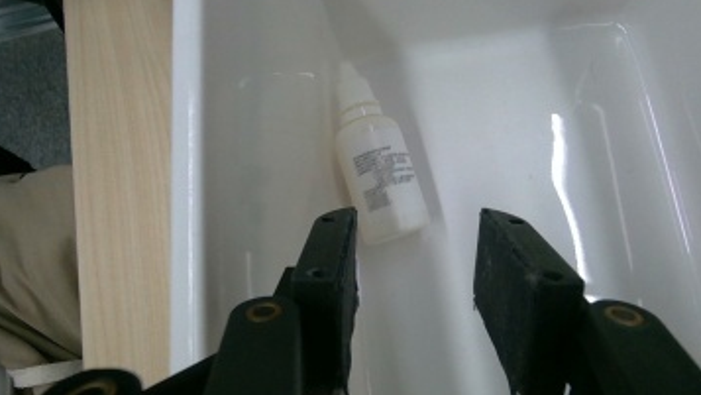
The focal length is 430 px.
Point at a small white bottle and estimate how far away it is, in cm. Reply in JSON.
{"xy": [374, 156], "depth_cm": 18.8}
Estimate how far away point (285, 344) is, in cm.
6.0
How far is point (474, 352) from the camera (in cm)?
19.4
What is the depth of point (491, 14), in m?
0.200
